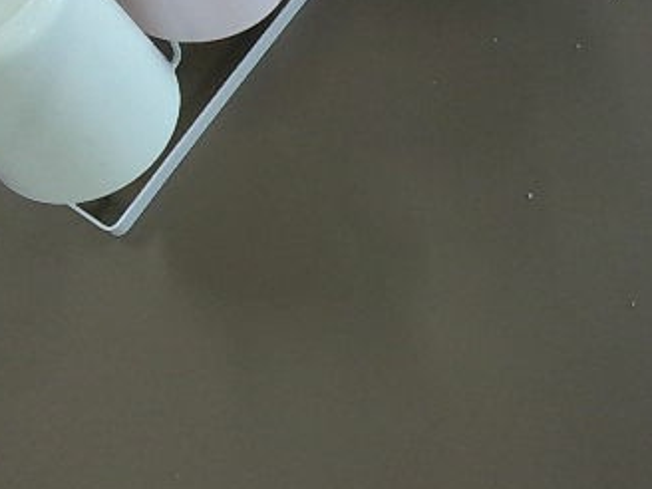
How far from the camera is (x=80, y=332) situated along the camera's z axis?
42.3cm

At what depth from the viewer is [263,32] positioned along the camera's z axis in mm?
439

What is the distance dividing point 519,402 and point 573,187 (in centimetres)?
10.0

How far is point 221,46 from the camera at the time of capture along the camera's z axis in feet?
1.448

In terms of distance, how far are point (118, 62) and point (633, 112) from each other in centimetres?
23.9

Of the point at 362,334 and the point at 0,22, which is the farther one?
the point at 362,334

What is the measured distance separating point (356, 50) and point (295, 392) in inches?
6.35

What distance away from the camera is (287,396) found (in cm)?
41.0

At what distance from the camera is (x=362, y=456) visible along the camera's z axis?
0.403 metres

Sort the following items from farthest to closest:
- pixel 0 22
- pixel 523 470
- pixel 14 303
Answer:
pixel 14 303 > pixel 523 470 > pixel 0 22

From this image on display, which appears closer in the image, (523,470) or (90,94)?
(90,94)

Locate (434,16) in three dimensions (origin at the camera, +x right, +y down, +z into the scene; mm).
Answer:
(52, -109, 436)

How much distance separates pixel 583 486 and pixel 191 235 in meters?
0.204

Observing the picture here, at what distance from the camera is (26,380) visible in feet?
1.380

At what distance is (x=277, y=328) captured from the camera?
416 millimetres

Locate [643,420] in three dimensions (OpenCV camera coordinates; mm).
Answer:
(137, 76, 396)

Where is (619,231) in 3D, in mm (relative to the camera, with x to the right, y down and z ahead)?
(132, -6, 411)

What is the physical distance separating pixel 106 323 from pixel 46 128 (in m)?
0.137

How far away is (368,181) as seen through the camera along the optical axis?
0.425 metres

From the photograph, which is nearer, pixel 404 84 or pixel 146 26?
pixel 146 26

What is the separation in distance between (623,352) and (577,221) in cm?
6.1

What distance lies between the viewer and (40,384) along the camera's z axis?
420 millimetres

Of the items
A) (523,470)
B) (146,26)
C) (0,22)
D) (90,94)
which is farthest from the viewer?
(523,470)
